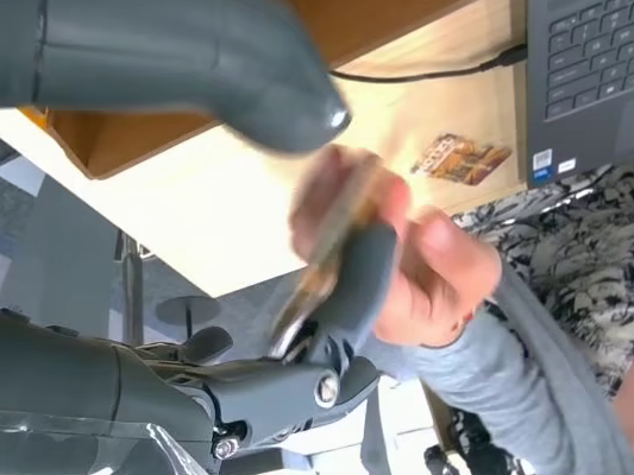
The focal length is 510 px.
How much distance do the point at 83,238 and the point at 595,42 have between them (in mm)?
1193

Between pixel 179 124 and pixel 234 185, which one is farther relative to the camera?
pixel 234 185

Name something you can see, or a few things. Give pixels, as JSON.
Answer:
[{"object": "card", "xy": [336, 227]}]

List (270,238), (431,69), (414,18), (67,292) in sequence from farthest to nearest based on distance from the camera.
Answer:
(67,292), (270,238), (431,69), (414,18)

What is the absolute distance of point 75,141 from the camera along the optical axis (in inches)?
8.77

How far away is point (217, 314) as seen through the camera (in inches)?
97.43

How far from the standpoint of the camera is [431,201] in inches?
21.93

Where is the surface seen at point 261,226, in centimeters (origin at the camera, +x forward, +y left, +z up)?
(53.0, 5.9, 1.2)

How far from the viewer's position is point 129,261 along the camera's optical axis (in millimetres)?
1635

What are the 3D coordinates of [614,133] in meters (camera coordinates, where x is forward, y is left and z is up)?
(0.492, -0.269, 0.095)

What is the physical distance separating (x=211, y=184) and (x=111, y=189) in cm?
8.8

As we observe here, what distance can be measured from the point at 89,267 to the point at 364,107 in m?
1.04

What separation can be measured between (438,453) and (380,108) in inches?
72.19

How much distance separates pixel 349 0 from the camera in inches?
8.33

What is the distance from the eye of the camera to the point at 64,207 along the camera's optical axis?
49.33 inches

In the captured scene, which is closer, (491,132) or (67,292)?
(491,132)

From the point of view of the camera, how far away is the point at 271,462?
548.3 cm

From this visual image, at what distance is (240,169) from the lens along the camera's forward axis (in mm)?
451
